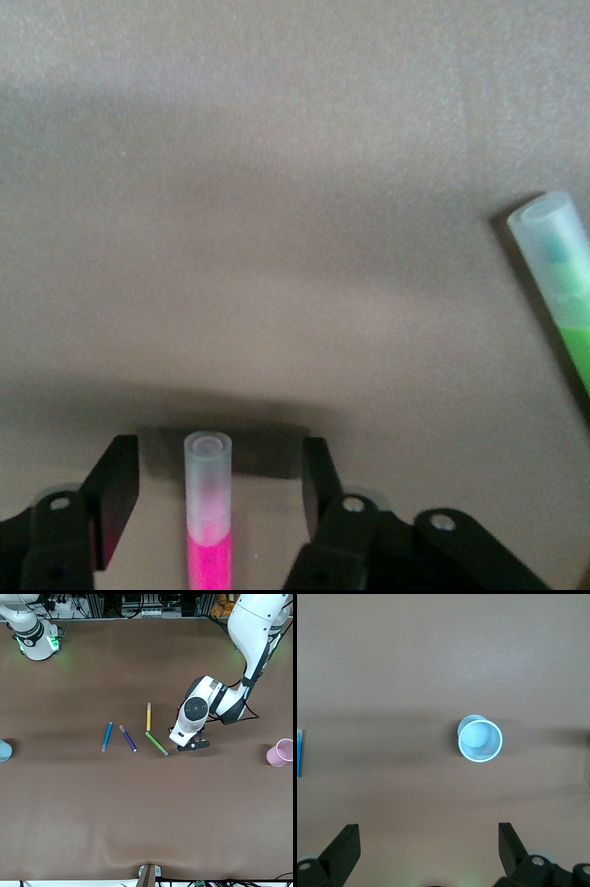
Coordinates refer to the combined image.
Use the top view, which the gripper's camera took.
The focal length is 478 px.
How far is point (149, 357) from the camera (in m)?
0.152
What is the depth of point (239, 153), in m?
0.129
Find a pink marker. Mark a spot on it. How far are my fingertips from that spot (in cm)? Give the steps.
Where the fingertips would meet: pixel (219, 480), depth ≈ 16.4 cm
Pink marker: pixel (206, 541), depth ≈ 16.4 cm
Forward = object depth - fingertip depth = 16.4 - 16.4 = 0.0 cm
Right of the fingertips ≈ -0.5 cm
Down from the fingertips ≈ 2.1 cm
Total distance = sqrt(forward^2 + right^2 + down^2) = sqrt(0.0^2 + (-0.5)^2 + 2.1^2) = 2.2 cm
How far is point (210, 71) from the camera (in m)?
0.122
